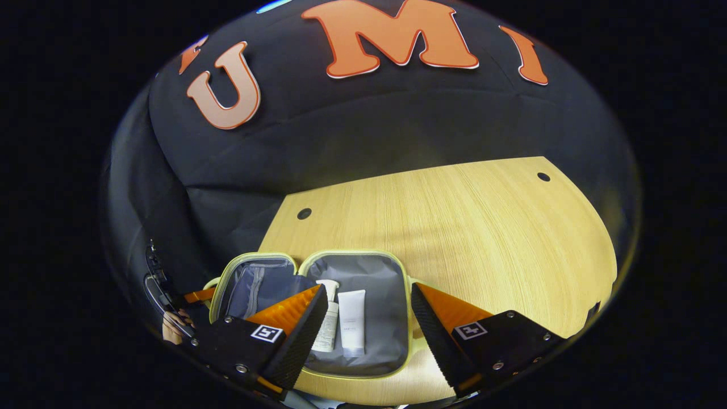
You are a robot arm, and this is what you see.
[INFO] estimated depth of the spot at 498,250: 32 cm
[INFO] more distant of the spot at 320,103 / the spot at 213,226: the spot at 213,226
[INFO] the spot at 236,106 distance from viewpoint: 32 cm
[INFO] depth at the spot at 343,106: 38 cm
